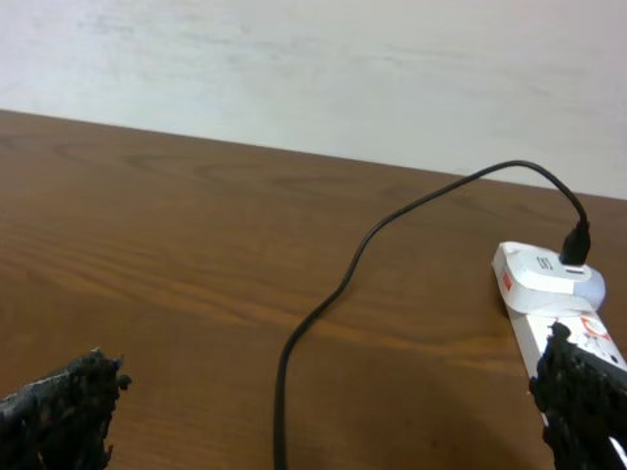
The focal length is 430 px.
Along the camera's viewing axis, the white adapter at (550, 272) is 32 centimeters out.
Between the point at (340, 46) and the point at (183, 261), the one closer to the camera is the point at (183, 261).
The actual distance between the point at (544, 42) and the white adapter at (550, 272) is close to 33 centimeters.
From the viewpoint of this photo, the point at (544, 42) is 50 centimeters away.
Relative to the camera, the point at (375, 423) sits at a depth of 26 centimeters.
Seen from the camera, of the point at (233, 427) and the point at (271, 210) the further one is the point at (271, 210).
